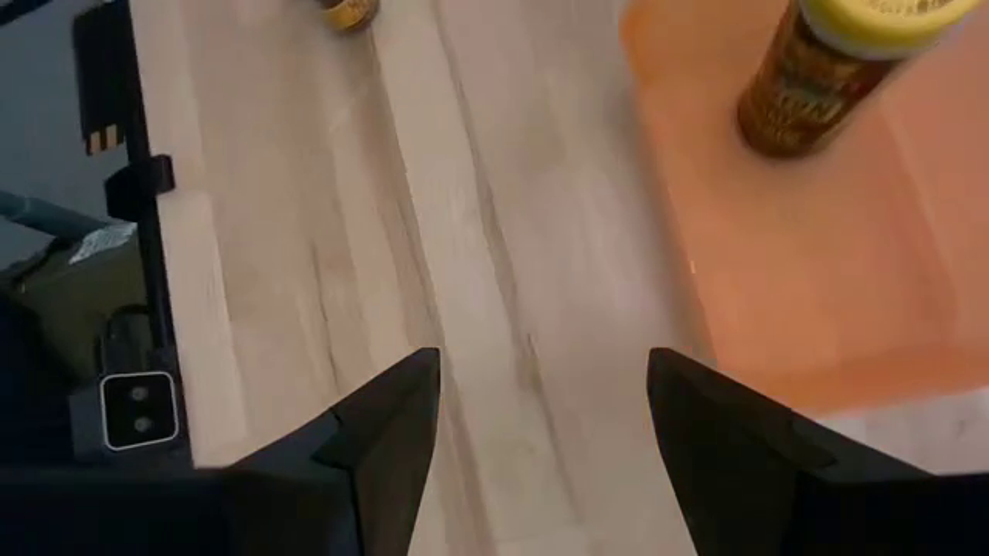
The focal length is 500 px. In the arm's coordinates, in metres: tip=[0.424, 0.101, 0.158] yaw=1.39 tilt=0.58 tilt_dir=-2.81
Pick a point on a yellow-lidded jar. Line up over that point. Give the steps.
Yellow-lidded jar: at (846, 39)
Going straight down, the gripper lands at: (613, 358)
Offset right in the picture: about 0.083 m
Offset up in the picture: about 0.101 m
Picture right, in the arm's axes = (cos(yaw), sin(yaw)) = (cos(1.39), sin(1.39)) = (0.180, 0.984)
Picture up, in the arm's axes = (-sin(yaw), cos(yaw)) = (-0.984, 0.180)
Move = offset right * picture right + offset up * picture up = 0.083 * (0.180, 0.984) + 0.101 * (-0.984, 0.180) = (-0.084, 0.100) m
Goal = tip + move = (0.424, 0.101) + (-0.084, 0.100) = (0.340, 0.201) m
Distance to move = sqrt((-0.084)^2 + 0.100^2) = 0.131 m
Lined up before moving (within 0.02 m)? 0.131 >= 0.02, so no
